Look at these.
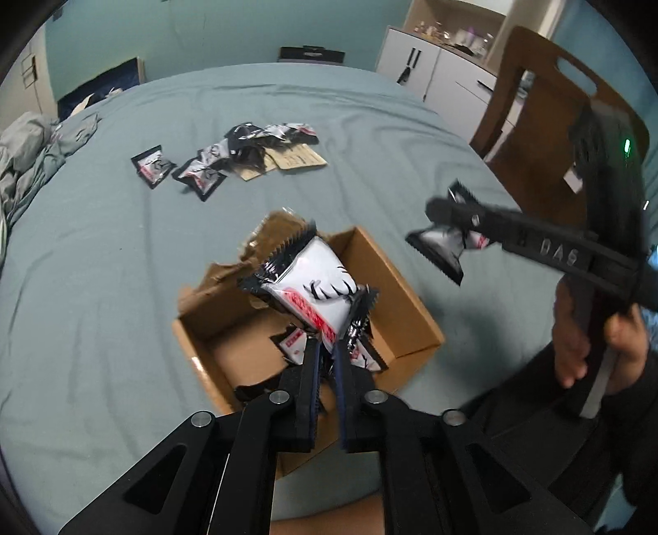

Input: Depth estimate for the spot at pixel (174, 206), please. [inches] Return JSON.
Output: {"estimate_in": 11.2}
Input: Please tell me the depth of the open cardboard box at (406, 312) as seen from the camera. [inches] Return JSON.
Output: {"estimate_in": 8.4}
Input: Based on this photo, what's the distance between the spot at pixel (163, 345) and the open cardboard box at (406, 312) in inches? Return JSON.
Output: {"estimate_in": 9.2}
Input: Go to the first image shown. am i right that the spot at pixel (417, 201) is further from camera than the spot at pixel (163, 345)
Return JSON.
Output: {"estimate": true}
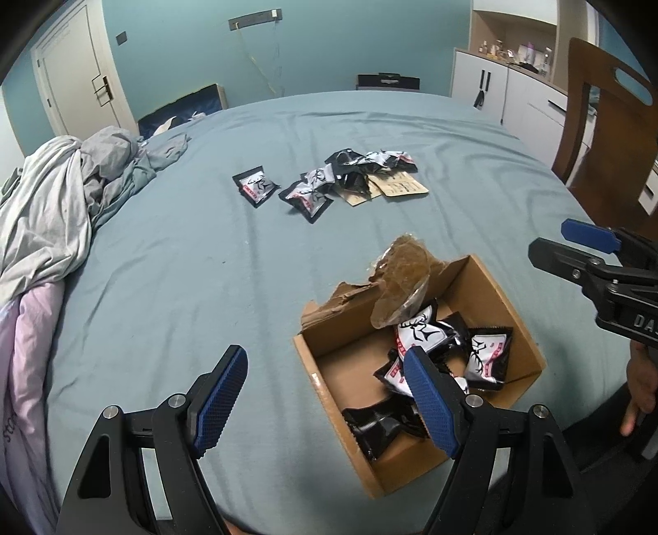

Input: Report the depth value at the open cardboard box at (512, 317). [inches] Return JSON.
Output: {"estimate_in": 6.9}
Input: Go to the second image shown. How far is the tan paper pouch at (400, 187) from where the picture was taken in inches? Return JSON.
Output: {"estimate_in": 14.4}
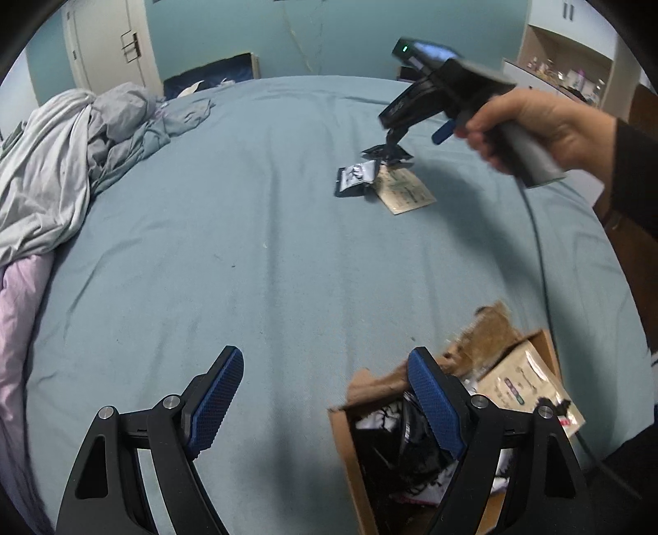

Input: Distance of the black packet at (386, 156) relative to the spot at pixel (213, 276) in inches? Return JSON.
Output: {"estimate_in": 11.0}
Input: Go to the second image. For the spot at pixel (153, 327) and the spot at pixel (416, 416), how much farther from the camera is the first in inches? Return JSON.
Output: {"estimate_in": 3.1}
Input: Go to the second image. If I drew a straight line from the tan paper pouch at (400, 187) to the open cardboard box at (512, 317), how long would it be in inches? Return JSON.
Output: {"estimate_in": 10.4}
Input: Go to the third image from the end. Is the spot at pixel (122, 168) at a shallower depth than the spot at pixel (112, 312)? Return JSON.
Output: {"estimate": false}
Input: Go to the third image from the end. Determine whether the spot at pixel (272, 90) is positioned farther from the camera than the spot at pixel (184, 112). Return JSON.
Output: {"estimate": true}
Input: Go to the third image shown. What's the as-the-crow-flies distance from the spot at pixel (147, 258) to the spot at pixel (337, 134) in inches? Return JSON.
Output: {"estimate_in": 14.1}
